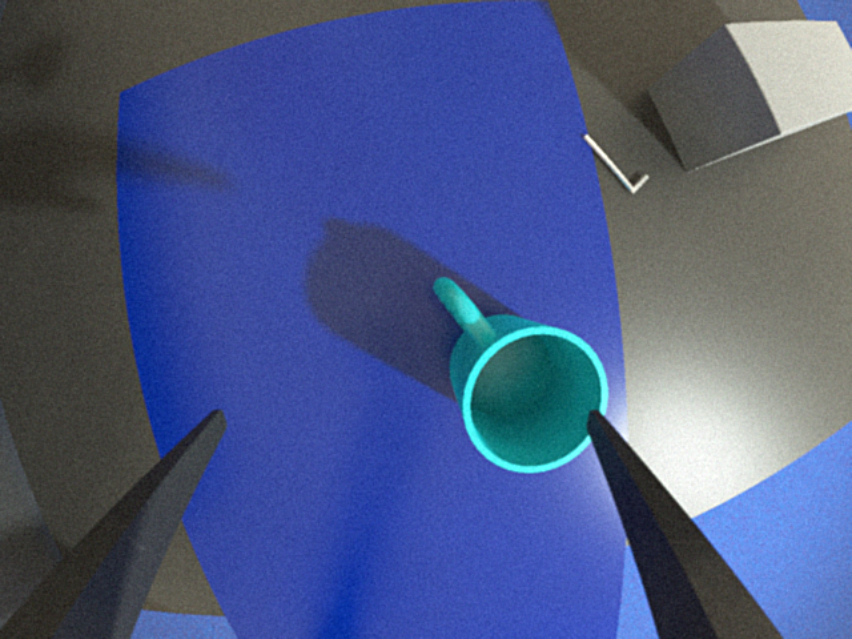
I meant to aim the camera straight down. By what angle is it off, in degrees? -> 4°
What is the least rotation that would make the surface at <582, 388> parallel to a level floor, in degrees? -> 90°
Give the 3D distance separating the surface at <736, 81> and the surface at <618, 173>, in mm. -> 107mm
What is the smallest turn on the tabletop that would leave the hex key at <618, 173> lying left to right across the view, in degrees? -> 46°
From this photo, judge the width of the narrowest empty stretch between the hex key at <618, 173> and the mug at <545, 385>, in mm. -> 117mm
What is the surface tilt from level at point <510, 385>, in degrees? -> 0°
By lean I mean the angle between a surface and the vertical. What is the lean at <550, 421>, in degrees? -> 0°
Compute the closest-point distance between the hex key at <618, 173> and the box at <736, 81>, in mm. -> 40mm
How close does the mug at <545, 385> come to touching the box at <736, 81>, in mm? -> 171mm
